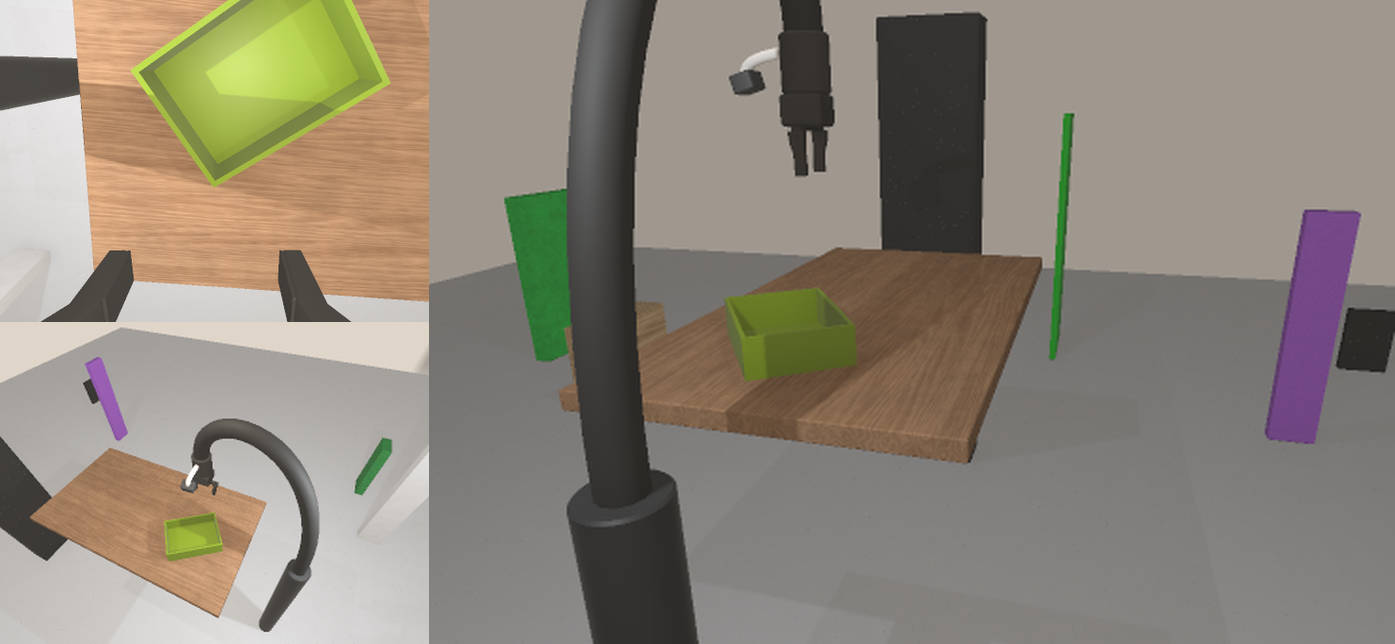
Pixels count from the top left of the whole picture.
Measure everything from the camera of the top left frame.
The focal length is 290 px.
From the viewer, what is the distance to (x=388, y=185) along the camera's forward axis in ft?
1.242

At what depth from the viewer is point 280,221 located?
0.406m

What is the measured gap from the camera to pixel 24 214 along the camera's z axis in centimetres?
148.9

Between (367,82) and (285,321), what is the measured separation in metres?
1.642

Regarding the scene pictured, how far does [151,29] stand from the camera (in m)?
0.336

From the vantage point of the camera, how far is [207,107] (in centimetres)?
35.7

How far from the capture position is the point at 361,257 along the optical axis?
0.417 meters

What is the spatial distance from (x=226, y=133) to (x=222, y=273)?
0.714ft

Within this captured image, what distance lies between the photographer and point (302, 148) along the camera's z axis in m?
0.370

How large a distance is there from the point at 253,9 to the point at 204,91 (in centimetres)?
10.8

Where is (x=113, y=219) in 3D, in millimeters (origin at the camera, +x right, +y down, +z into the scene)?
(-143, 82, 422)

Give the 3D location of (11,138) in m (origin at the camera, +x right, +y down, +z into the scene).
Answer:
(-0.921, -0.103, 1.361)

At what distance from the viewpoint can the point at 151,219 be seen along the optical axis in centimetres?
41.8

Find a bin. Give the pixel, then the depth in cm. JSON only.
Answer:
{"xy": [264, 66], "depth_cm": 33.7}
